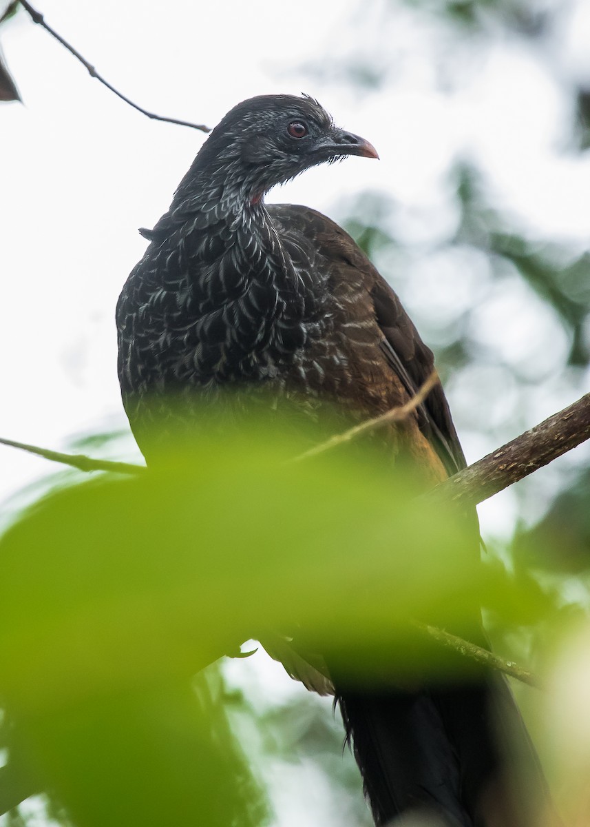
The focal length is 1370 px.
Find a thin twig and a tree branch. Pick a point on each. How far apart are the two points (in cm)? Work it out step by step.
Thin twig: pixel (376, 420), depth ≈ 67.9 cm
Tree branch: pixel (478, 654), depth ≈ 62.3 cm
Offset in the image plane ≈ 11.4 cm
Depth offset = 67.9 - 62.3 = 5.6 cm
Straight-line distance = sqrt(offset in the image plane^2 + depth offset^2) = sqrt(11.4^2 + 5.6^2) = 12.7 cm
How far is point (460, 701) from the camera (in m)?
0.997
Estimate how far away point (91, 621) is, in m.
0.499
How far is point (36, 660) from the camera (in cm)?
50.3
